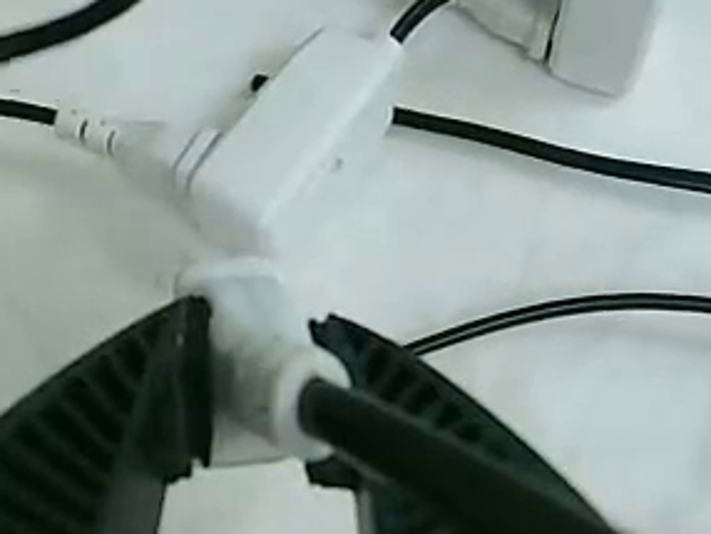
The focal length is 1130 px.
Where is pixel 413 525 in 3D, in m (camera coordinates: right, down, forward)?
(0.005, 0.021, 0.097)

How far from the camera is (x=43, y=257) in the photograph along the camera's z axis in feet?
0.800

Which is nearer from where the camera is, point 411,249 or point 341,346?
point 341,346

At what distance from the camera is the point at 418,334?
238 millimetres

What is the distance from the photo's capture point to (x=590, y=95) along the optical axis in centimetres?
26.9

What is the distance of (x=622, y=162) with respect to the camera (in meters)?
0.256

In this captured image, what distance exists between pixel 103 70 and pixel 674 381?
0.482 feet

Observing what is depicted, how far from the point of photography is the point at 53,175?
10.00 inches

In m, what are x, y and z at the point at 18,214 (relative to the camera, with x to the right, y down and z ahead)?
(-0.075, -0.011, 0.249)

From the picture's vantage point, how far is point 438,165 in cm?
25.7

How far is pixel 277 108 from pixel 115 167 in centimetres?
4.7

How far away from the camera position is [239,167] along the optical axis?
0.225 metres

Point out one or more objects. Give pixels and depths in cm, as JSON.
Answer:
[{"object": "white block", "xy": [289, 135], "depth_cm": 22.7}, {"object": "small white two-prong plug", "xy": [244, 361], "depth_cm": 12.3}]

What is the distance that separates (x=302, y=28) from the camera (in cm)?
27.5

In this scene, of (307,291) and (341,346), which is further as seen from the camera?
(307,291)

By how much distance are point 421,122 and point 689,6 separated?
7.8cm

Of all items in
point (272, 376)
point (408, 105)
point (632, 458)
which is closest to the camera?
point (272, 376)

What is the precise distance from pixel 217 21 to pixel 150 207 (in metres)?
0.055
